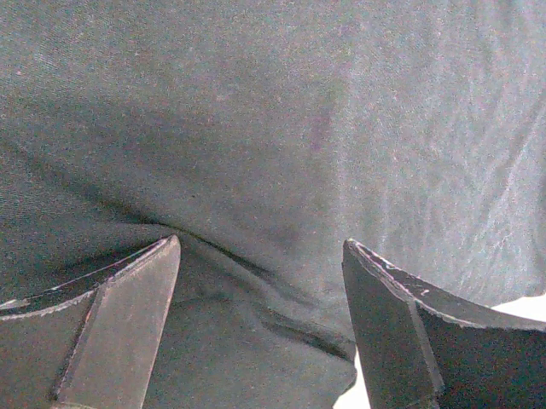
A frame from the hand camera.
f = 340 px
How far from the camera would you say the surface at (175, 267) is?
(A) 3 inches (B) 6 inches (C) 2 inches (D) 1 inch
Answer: B
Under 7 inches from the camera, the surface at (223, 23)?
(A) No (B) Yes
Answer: B
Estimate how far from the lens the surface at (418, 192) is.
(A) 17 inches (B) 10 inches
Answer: B
